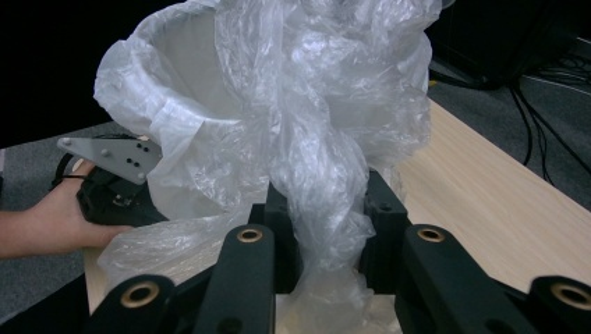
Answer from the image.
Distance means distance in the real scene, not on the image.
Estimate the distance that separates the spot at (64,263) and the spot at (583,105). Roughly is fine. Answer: Roughly 2.40 meters
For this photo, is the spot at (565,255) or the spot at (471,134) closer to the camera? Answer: The spot at (565,255)
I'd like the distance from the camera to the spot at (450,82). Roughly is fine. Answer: Roughly 1.63 meters
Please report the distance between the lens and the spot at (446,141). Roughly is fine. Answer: Roughly 0.49 meters
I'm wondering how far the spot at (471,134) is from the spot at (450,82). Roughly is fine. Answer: Roughly 1.31 meters
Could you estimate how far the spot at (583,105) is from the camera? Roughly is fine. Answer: Roughly 1.52 meters
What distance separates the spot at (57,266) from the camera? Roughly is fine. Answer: Roughly 1.06 meters
